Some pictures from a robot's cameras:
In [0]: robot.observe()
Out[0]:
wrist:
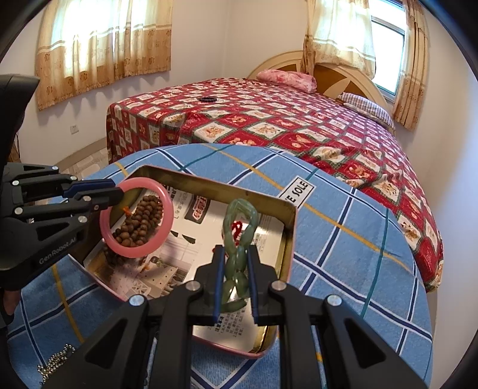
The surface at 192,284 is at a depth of 7.2 cm.
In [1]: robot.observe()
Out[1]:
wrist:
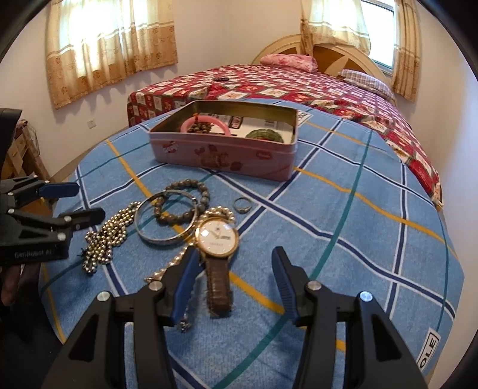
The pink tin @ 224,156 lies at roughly 20.9 cm from the camera.
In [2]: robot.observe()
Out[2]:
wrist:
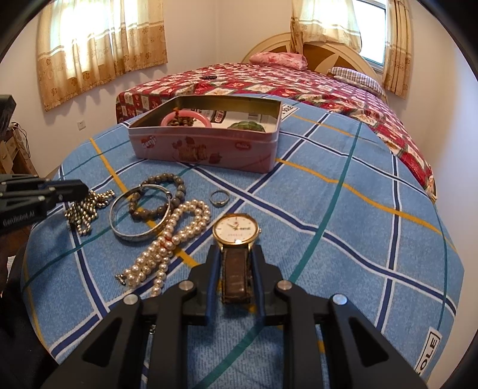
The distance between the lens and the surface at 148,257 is 12.2 cm.
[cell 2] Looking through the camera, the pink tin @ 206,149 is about 19.6 cm away.
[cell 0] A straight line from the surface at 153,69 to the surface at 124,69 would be 37.9 cm long.
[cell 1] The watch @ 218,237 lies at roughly 14.2 cm from the camera.
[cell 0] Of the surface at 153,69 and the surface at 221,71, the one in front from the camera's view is the surface at 153,69.
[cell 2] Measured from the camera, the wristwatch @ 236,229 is 13.2 cm away.
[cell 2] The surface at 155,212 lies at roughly 15.6 cm from the camera.
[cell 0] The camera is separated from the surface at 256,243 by 19.5 cm.
